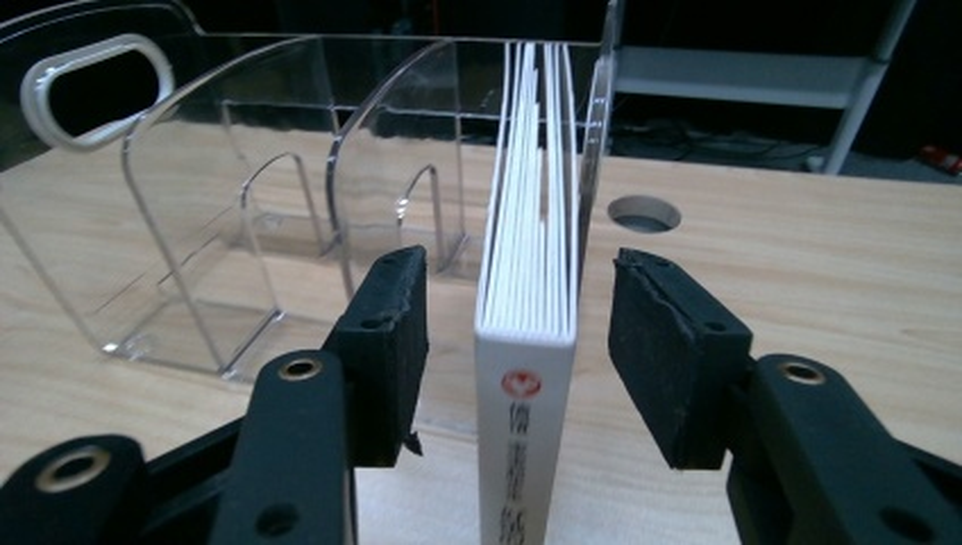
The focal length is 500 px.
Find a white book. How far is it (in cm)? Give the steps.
Position in the image: (525, 319)
Edge pixels: (478, 292), (576, 297)
Size in the image = √((576 − 478)² + (297 − 292)²) = 98 px
Physical size ≈ 1.6 cm
Depth = focal length × physical size / size in the image = 500 × 1.6 / 98 = 8.2 cm
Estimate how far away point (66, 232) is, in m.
0.228
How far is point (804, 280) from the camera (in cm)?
28.4
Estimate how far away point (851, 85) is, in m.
1.457
